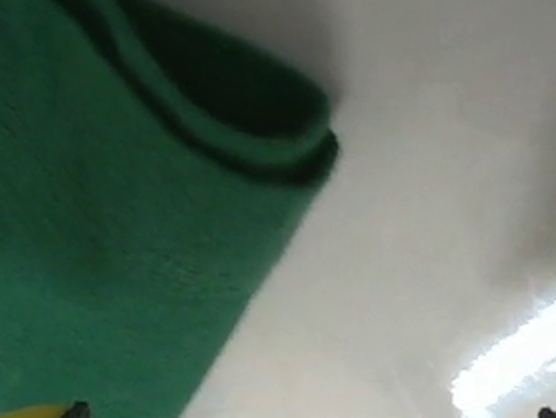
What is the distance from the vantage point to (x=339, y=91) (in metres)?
0.10

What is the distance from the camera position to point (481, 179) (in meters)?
0.10

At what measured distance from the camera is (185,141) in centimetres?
10.8

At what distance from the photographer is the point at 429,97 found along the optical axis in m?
0.10

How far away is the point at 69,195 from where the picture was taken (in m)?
0.12

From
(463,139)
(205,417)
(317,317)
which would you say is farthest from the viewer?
(205,417)

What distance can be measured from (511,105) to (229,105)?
3.6 cm

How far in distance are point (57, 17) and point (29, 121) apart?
16 mm

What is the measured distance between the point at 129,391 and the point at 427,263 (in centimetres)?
5.8

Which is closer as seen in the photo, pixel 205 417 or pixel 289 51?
pixel 289 51

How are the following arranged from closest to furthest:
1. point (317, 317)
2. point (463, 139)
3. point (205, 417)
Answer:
point (463, 139) < point (317, 317) < point (205, 417)

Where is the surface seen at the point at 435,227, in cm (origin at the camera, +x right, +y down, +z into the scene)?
(2.1, 0.2, 10.6)

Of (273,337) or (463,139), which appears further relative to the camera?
(273,337)

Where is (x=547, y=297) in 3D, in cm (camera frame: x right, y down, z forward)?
(3.7, 1.2, 10.7)

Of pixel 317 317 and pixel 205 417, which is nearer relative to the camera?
pixel 317 317

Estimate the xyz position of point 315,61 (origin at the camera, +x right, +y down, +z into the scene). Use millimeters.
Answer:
(5, -19, 99)

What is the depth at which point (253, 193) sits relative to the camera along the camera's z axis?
10.9 centimetres

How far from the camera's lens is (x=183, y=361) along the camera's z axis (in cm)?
13.0

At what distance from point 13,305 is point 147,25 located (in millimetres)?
53

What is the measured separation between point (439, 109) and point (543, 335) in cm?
3.8

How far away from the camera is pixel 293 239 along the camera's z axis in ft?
0.38

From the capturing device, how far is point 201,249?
4.54 inches

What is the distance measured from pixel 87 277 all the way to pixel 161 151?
0.082 ft
